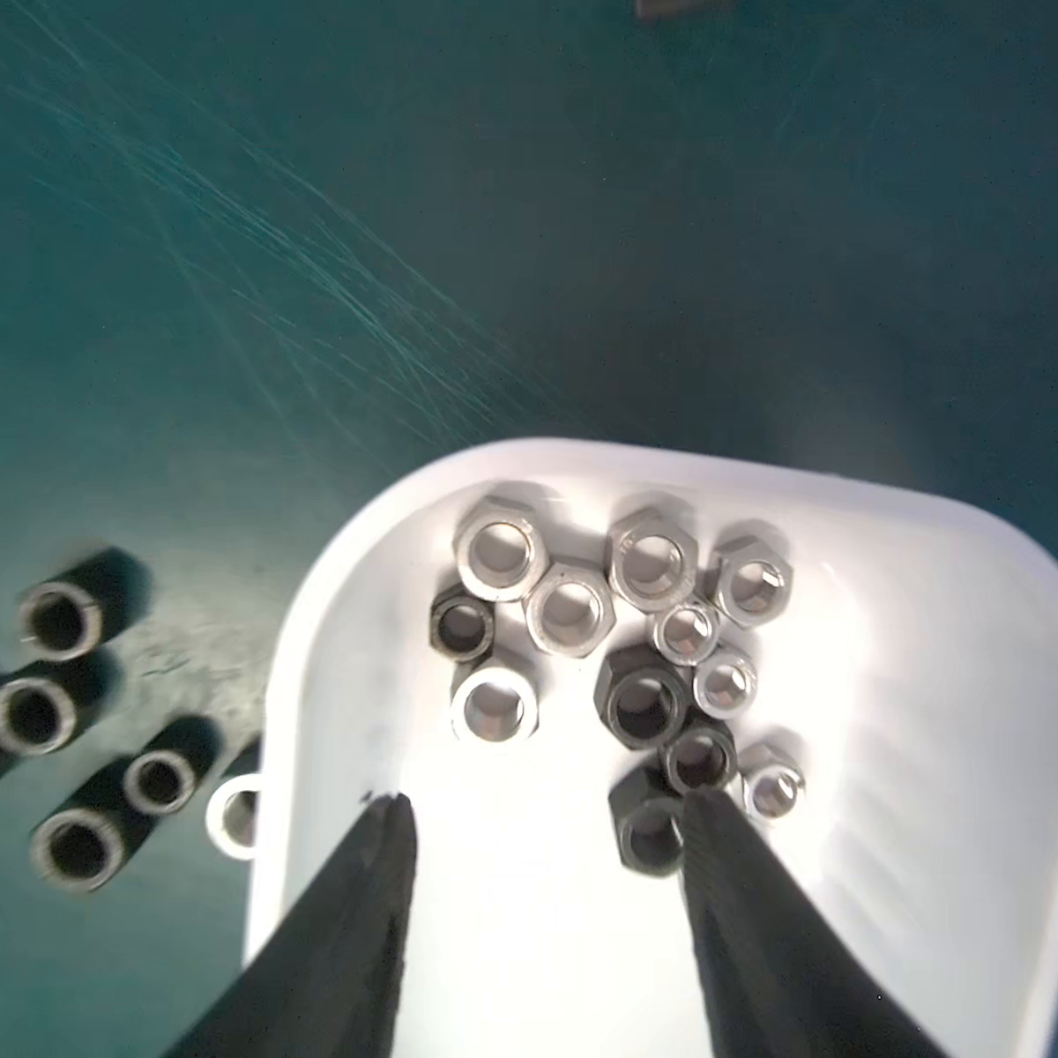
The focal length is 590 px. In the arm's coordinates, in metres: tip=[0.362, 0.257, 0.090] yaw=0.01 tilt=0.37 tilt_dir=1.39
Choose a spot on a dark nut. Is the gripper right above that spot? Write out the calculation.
Dark nut: at (462, 619)
Going straight down, the gripper lands at: (517, 691)
Error right in the picture ≈ -0.015 m
Error up in the picture ≈ 0.017 m
Picture right, in the arm's axes = (cos(yaw), sin(yaw)) = (cos(0.01), sin(0.01)) = (1.000, 0.010)
Picture up, in the arm's axes = (-sin(yaw), cos(yaw)) = (-0.010, 1.000)
Move = error right × picture right + error up × picture up = -0.015 × (1.000, 0.010) + 0.017 × (-0.010, 1.000) = (-0.015, 0.017) m
Target = tip + move = (0.362, 0.257) + (-0.015, 0.017) = (0.347, 0.274) m
Length of the move = √((-0.015)² + 0.017²) = 0.023 m
Lined up (within 0.02 m)? 0.023 ≥ 0.02, so no
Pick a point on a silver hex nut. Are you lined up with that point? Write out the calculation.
Silver hex nut: at (568, 614)
Going straight down, the gripper lands at: (517, 691)
Error right in the picture ≈ 0.014 m
Error up in the picture ≈ 0.019 m
Picture right, in the arm's axes = (cos(yaw), sin(yaw)) = (cos(0.01), sin(0.01)) = (1.000, 0.010)
Picture up, in the arm's axes = (-sin(yaw), cos(yaw)) = (-0.010, 1.000)
Move = error right × picture right + error up × picture up = 0.014 × (1.000, 0.010) + 0.019 × (-0.010, 1.000) = (0.014, 0.019) m
Target = tip + move = (0.362, 0.257) + (0.014, 0.019) = (0.376, 0.276) m
Length of the move = √(0.014² + 0.019²) = 0.024 m
Lined up (within 0.02 m)? 0.024 ≥ 0.02, so no
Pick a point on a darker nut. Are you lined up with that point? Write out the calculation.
Darker nut: at (644, 703)
Going straight down, the gripper lands at: (517, 691)
Error right in the picture ≈ 0.037 m
Error up in the picture ≈ -0.006 m
Picture right, in the arm's axes = (cos(yaw), sin(yaw)) = (cos(0.01), sin(0.01)) = (1.000, 0.010)
Picture up, in the arm's axes = (-sin(yaw), cos(yaw)) = (-0.010, 1.000)
Move = error right × picture right + error up × picture up = 0.037 × (1.000, 0.010) + (-0.006) × (-0.010, 1.000) = (0.037, -0.006) m
Target = tip + move = (0.362, 0.257) + (0.037, -0.006) = (0.399, 0.251) m
Length of the move = √(0.037² + (-0.006)²) = 0.037 m
Lined up (within 0.02 m)? 0.037 ≥ 0.02, so no
